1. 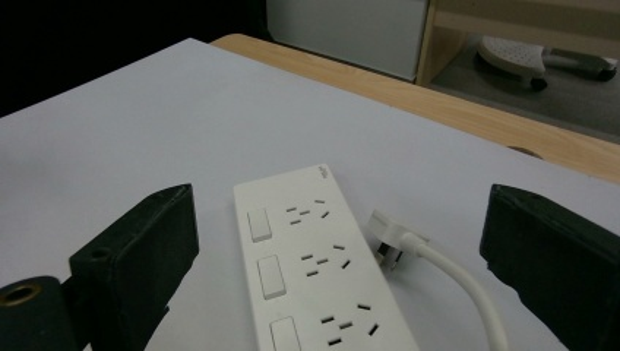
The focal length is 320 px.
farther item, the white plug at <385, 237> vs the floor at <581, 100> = the floor
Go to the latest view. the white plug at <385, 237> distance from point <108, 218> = 24.1 centimetres
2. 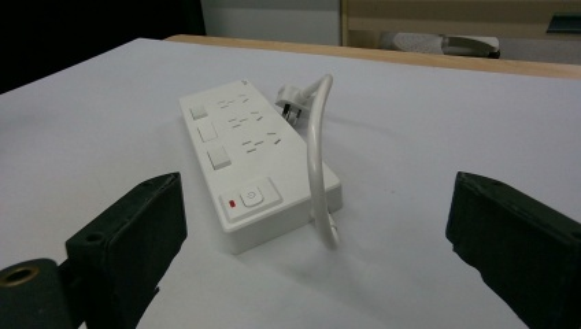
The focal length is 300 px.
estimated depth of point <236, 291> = 17.8 centimetres
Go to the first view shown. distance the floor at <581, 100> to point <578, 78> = 21.0 centimetres
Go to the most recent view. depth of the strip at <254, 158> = 23.6 centimetres
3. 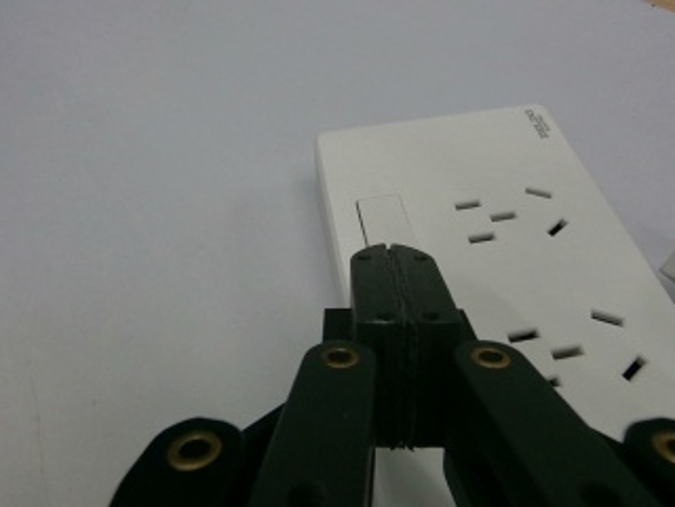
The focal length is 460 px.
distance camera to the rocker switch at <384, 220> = 13.7 centimetres
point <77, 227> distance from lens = 17.3 centimetres
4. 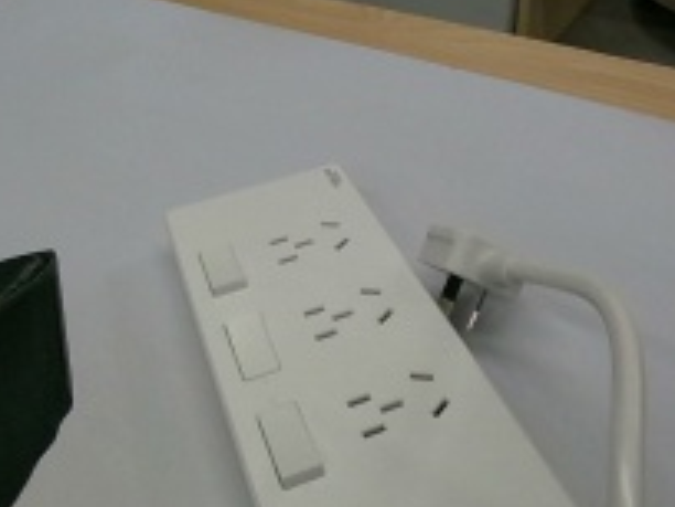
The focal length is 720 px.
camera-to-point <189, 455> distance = 25.6 centimetres
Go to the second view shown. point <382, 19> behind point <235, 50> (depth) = 85.0 centimetres
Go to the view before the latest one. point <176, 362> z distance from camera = 14.0 centimetres
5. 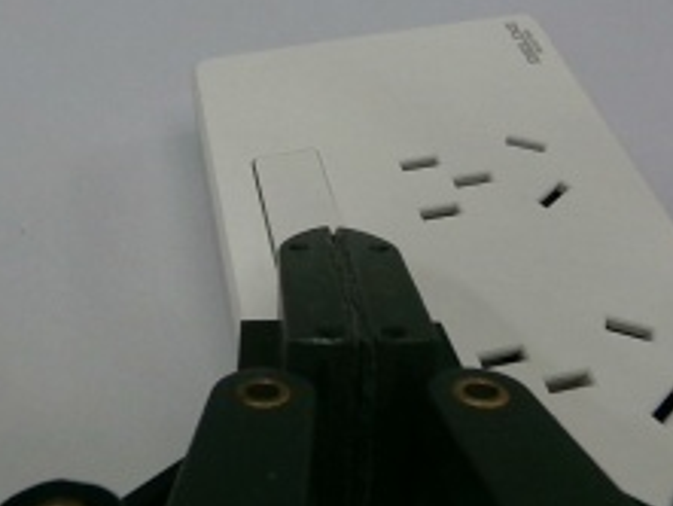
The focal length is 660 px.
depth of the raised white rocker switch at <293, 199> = 13.0 centimetres
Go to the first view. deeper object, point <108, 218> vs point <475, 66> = point <475, 66>
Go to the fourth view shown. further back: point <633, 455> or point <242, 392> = point <242, 392>
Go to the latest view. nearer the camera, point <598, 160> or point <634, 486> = point <634, 486>
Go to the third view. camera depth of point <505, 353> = 6.7 centimetres
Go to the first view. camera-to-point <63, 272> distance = 24.6 centimetres
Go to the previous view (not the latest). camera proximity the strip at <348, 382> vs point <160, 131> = the strip at <348, 382>
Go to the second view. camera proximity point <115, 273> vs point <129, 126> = point <115, 273>
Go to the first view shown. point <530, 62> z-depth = 146.0 centimetres
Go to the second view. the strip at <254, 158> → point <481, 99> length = 24.9 centimetres
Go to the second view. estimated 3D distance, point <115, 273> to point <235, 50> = 51.1 centimetres
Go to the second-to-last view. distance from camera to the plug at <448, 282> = 27.9 centimetres
